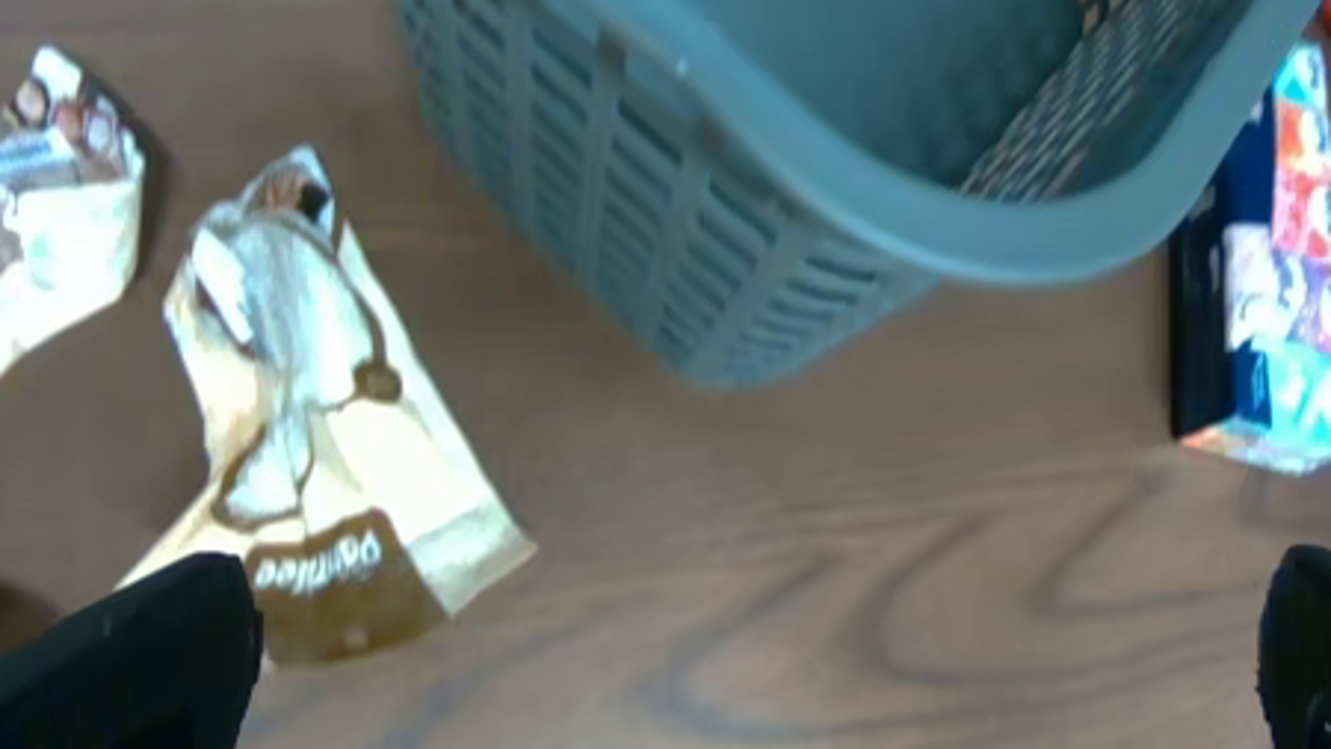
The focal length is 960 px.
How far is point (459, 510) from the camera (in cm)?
42.0
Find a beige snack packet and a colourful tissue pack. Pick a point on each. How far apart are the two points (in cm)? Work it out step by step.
Beige snack packet: at (353, 507), depth ≈ 40.1 cm
Colourful tissue pack: at (1267, 389), depth ≈ 48.1 cm
Offset across the image ≈ 43.2 cm
Depth offset = 48.1 - 40.1 = 8.0 cm
Total distance = √(offset across the image² + depth offset²) = √(43.2² + 8.0²) = 43.9 cm
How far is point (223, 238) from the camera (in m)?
0.393
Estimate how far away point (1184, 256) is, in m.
0.556
